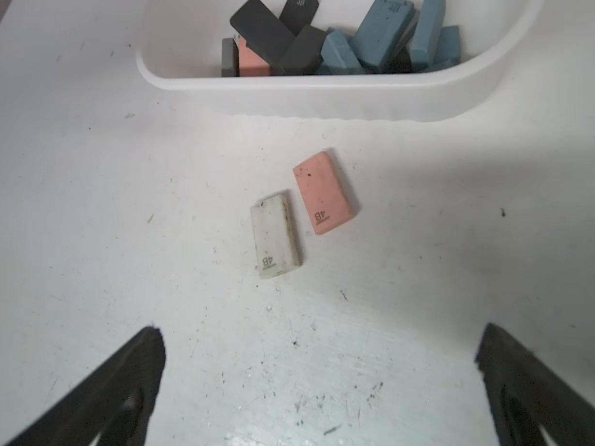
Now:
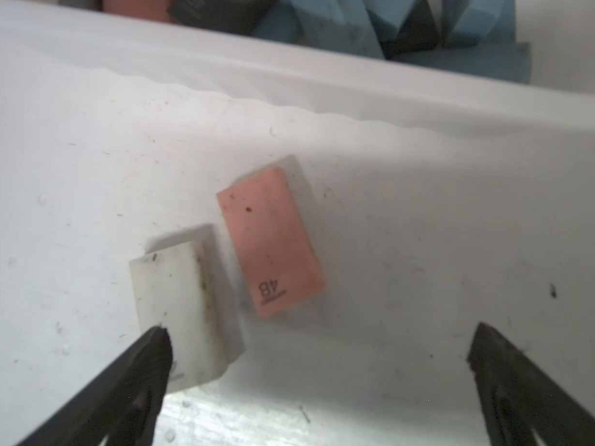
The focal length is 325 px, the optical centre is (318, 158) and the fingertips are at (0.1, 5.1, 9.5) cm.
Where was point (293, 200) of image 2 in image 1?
[333, 168]
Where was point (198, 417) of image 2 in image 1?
[283, 297]
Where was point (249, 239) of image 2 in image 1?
[309, 191]
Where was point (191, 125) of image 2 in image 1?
[280, 137]
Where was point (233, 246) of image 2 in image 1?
[302, 197]
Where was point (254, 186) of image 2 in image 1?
[312, 162]
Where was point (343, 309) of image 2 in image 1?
[365, 231]
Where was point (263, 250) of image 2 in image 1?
[316, 195]
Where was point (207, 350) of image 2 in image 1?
[288, 251]
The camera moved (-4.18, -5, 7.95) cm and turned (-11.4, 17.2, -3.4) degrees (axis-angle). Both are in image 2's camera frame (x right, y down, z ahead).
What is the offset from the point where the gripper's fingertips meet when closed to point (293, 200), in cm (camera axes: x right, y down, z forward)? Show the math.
Same point in image 1: (333, 168)
Lens distortion: small
Corrected for the turn = (333, 168) rotated by (11.4, -17.2, 3.4) degrees = (234, 100)
Shift in y = 100 - 200 = -100 px
Pixels from centre = 100 - 158 = -58 px
Depth = (focal length × move down - pixels from centre × move ahead) / shift = (325 × (-5) - (-58) × 7.95) / (-100) = (-1625 - (-461.1)) / (-100) = -1163.9 / (-100) = 11.6 cm
Right of the camera = (x - centre x) × depth / focal length = (293 - 318) × 11.6 / 325 = -0.9 cm
Down from the camera = (y - centre y) × depth / focal length = (200 - 158) × 11.6 / 325 = 1.5 cm
From the fingertips = (right, down, depth) - fingertips = (-0.9, 1.5, 11.6) - (0.1, 5.1, 9.5) = (-1.0, -3.6, 2.1) cm
Between the fingers? no
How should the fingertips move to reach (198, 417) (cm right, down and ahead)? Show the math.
Same point in image 1: (283, 297)
Lens distortion: small
Corrected for the turn = (283, 297) rotated by (11.4, -17.2, 3.4) degrees = (177, 228)
Shift in y = 228 - 417 = -189 px
Pixels from centre = 228 - 158 = 70 px
Depth = (focal length × move down - pixels from centre × move ahead) / shift = (325 × (-5) - 70 × 7.95) / (-189) = (-1625 - 556.5) / (-189) = -2181.5 / (-189) = 11.5 cm
Right of the camera ≈ -4.3 cm
Down from the camera ≈ 8.6 cm
From the fingertips = (right, down, depth) - fingertips = (-4.3, 8.6, 11.5) - (0.1, 5.1, 9.5) = (-4.4, 3.5, 2.0) cm
Between the fingers? no
